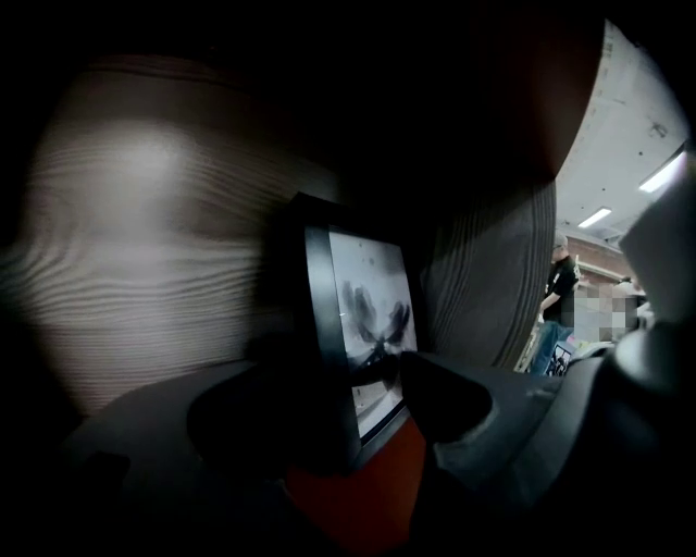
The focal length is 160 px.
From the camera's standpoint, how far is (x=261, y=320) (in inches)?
3.16

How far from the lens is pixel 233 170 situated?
2.40 inches

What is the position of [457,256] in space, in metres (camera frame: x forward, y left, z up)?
(0.124, -0.091, 0.017)

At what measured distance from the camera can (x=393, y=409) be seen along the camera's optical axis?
0.110 meters

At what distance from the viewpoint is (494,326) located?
10.3cm

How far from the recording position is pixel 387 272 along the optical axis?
114 millimetres

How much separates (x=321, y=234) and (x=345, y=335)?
0.202 ft

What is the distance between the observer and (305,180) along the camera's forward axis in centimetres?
9.1

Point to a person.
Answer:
(560, 294)

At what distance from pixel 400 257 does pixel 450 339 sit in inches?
3.44

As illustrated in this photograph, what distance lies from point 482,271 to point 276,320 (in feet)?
0.495

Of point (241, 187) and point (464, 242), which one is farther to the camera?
point (464, 242)

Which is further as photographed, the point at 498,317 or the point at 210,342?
the point at 498,317

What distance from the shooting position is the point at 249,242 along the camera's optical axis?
0.235ft

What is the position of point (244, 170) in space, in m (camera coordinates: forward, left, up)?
(0.065, 0.052, 0.053)

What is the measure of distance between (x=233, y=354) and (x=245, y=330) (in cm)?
1.5

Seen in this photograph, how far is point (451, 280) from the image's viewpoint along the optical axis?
0.418 ft

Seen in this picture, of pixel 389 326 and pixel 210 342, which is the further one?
pixel 389 326
